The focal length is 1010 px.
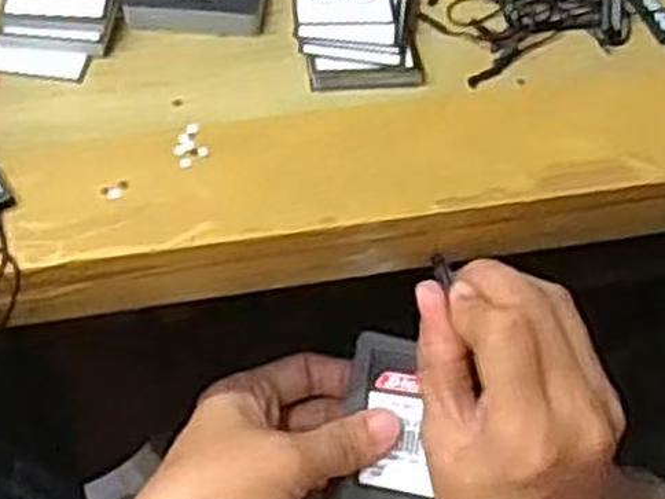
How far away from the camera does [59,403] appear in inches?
21.99

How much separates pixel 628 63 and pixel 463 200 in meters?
0.095

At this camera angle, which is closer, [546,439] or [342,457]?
[546,439]

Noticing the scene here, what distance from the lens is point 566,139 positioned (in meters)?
0.344

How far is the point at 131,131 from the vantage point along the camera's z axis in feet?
1.107

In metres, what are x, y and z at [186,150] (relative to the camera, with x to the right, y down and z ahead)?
(-0.048, -0.033, 0.334)

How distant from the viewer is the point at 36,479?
0.476 meters

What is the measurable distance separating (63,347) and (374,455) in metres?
0.277

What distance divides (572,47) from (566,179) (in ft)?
0.218

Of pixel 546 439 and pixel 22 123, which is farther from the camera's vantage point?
pixel 22 123

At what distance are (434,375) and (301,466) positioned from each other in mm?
53

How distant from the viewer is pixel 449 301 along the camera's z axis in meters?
0.328

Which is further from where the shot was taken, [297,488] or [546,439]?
[297,488]

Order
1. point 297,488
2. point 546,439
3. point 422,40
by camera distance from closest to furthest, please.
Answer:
point 546,439 < point 297,488 < point 422,40

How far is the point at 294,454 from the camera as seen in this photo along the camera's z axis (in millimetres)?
335

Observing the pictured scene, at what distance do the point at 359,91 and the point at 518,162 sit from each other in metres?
0.061

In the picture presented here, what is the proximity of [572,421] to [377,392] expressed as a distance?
0.292 feet

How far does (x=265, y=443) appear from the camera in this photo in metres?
0.334

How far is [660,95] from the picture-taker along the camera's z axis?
36.0cm

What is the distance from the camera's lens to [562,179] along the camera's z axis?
1.095 ft

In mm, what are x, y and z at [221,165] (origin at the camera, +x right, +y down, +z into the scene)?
(-36, -28, 331)

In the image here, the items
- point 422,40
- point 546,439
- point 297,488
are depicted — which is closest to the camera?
point 546,439

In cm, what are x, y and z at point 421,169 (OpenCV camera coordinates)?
(2.9, -2.6, 33.2)
